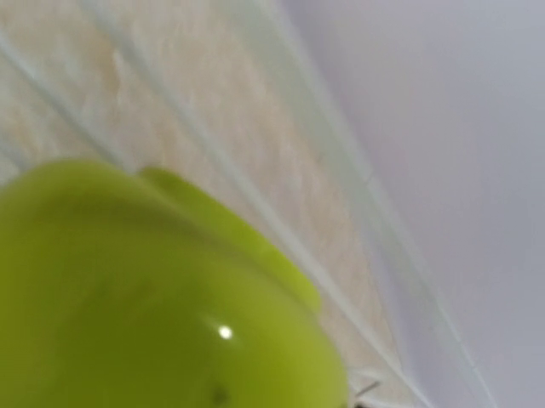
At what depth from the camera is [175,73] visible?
23.8cm

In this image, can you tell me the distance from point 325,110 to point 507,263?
9.35 inches

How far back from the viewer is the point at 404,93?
1.265 ft

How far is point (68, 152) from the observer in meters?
0.171

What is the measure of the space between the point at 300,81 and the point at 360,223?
0.152 meters

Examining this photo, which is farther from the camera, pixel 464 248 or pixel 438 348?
pixel 438 348

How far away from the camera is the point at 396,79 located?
384 mm

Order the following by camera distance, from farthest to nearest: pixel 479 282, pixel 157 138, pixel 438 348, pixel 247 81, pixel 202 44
pixel 438 348
pixel 479 282
pixel 247 81
pixel 202 44
pixel 157 138

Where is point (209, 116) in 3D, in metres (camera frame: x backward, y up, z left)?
(-0.256, 0.053, 0.035)

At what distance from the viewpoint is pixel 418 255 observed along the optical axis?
437 millimetres

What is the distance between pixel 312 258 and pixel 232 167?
0.104 m

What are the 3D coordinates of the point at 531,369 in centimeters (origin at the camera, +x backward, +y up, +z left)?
(-42.0, -18.3, -29.2)

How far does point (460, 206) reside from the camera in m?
0.399

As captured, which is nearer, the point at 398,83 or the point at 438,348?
the point at 398,83

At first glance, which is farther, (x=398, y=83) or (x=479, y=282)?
(x=479, y=282)

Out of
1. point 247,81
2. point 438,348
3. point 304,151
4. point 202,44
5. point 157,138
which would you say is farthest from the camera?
point 438,348

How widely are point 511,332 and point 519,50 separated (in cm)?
28.7

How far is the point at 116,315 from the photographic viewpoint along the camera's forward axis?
2.69 inches

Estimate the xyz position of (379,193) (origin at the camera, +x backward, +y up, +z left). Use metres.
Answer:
(-0.433, 0.011, -0.113)

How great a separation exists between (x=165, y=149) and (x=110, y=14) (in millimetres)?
75

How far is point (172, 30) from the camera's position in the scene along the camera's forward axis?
9.55 inches

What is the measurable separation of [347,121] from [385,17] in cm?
10.6

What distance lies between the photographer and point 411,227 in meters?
0.430
